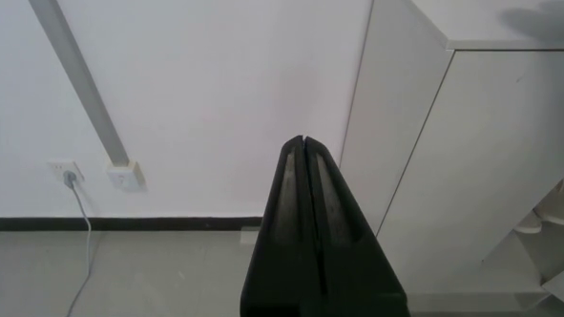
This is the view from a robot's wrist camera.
Can you see whether the cabinet at (405,128) or pixel (427,80) is farther from the camera?
=> cabinet at (405,128)
how far away is pixel (39,7) from the camera in this shot
[cm] No need to be exact. Leave out the unit.
=> 51
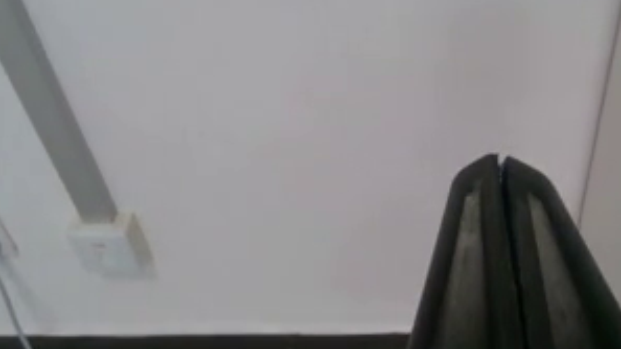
Can you see whether pixel (239,182) or pixel (440,97) is farther from the camera?
=> pixel (239,182)
how far away is pixel (220,80) from the camera in this shot
[cm] No need to be exact. Leave out the unit.
=> 68
